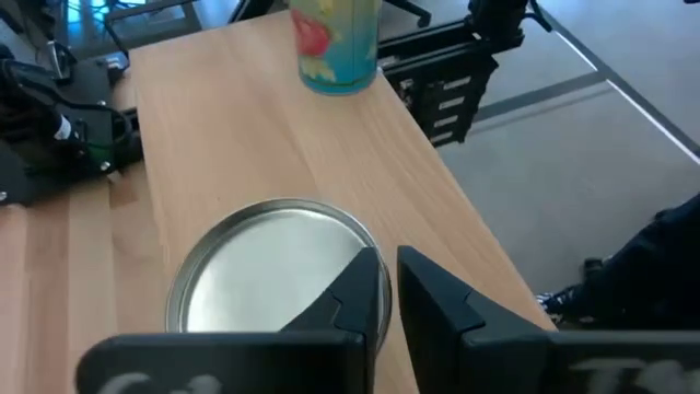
Operator: Roughly how far is pixel (513, 114) from pixel (16, 297) in the actual scene? Round it.
Robot: 163 cm
Operator: what depth is pixel (420, 188) at
Round it.
Robot: 23 cm
Operator: Please tell me whether pixel (20, 105) or pixel (353, 188) is farther from the camera.
Robot: pixel (20, 105)
Operator: Could you work out the distance between pixel (420, 188) and pixel (183, 142)? Round it.
Robot: 17 cm
Operator: I need to know if pixel (16, 297) is closer than 50 cm to the camera. Write 1 for yes and 0 for no.
Robot: 1
